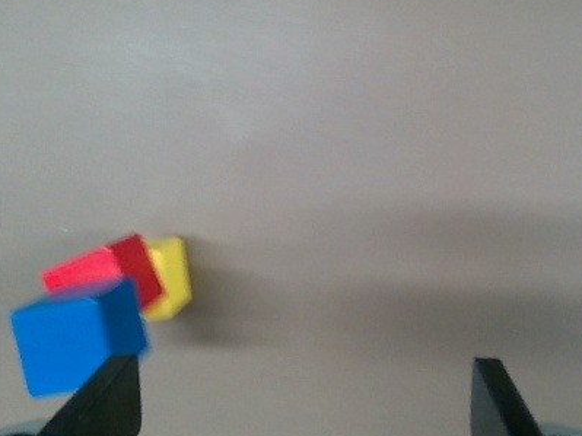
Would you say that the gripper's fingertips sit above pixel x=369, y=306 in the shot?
No
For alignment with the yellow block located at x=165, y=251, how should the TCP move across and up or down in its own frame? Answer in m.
Left by 0.126 m, down by 0.035 m
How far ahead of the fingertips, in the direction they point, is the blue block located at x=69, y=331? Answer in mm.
139 mm
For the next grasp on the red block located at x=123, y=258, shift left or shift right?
Left
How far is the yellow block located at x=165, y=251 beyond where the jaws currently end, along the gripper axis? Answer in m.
0.262 m
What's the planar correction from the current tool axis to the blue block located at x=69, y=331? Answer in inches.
Left by 5.5 in, down by 1.8 in
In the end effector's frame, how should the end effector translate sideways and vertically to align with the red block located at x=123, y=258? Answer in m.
Left by 0.135 m, down by 0.024 m
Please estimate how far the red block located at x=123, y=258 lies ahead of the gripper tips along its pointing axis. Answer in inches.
8.0 in
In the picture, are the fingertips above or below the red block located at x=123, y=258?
Below
